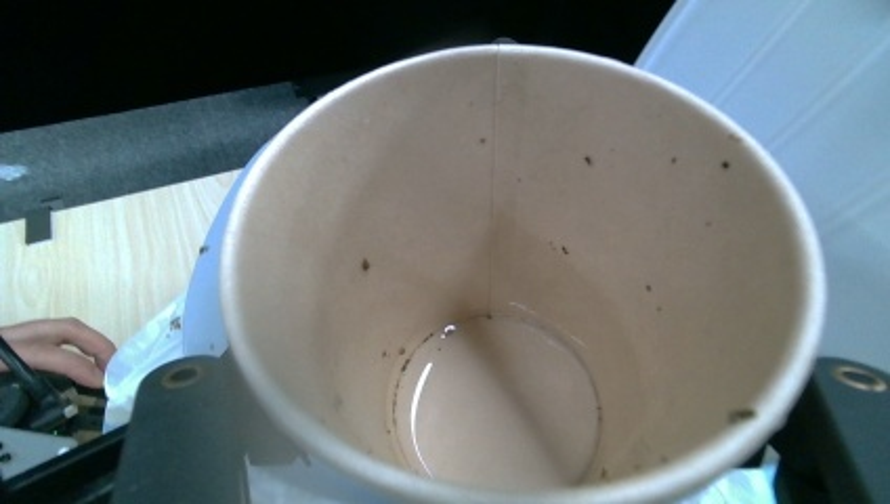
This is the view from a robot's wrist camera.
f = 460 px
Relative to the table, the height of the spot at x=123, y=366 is 224 mm.
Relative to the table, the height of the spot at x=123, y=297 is 0 mm.
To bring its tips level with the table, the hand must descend 308 mm.
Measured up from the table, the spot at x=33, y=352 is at 109 mm.
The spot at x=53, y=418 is 105 mm above the table.
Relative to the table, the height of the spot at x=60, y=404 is 105 mm.
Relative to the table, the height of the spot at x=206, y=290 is 253 mm.
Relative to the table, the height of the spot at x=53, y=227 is 0 mm.
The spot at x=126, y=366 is 224 mm above the table.
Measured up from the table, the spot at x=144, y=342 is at 220 mm.
